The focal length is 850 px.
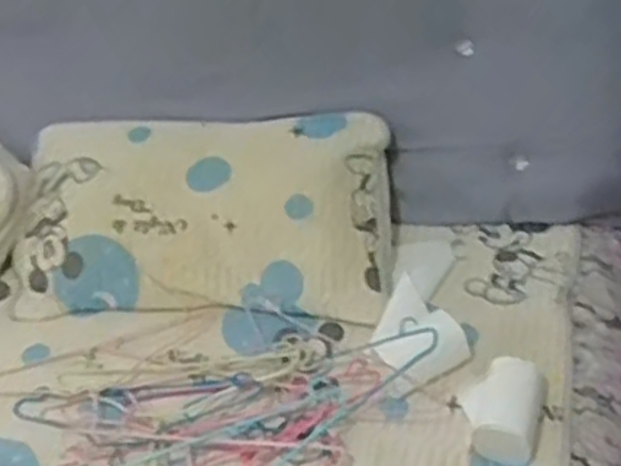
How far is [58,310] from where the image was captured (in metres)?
1.390

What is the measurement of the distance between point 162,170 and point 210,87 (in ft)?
1.242

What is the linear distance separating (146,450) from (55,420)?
0.164 metres

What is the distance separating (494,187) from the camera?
144.3cm

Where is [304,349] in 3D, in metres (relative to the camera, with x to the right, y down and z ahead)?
(-0.009, 0.179, 1.301)

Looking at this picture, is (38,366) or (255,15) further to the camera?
(255,15)

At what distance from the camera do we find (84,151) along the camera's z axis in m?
1.517

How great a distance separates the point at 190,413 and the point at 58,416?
7.83 inches

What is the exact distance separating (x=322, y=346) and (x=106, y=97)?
829 millimetres

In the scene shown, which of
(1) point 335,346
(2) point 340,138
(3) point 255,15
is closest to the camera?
(1) point 335,346

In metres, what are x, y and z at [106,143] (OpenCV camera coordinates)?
(-0.360, -0.157, 1.504)

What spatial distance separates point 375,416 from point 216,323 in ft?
1.000

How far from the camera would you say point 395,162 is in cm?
149.9

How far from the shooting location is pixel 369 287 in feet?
4.413

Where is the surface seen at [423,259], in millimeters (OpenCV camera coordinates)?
(181, 43, 1352)

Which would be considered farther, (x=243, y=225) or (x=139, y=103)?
(x=139, y=103)

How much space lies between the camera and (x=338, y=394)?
47.32 inches

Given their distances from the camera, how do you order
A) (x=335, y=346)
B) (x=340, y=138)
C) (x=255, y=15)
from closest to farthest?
(x=335, y=346) < (x=340, y=138) < (x=255, y=15)

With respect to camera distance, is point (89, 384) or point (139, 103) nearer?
point (89, 384)

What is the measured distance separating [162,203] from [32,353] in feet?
1.057

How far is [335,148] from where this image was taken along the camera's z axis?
1456 mm

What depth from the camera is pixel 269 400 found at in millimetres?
1230

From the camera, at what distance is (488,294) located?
134.8cm
